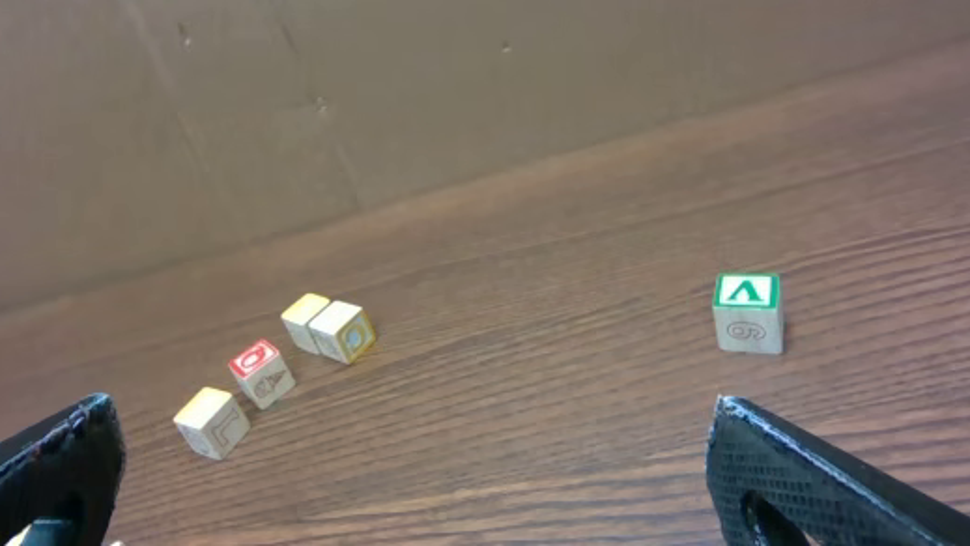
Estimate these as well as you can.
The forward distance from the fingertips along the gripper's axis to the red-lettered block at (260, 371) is 251 millimetres.
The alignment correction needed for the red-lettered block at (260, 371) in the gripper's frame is 103 millimetres to the left and 197 millimetres down.
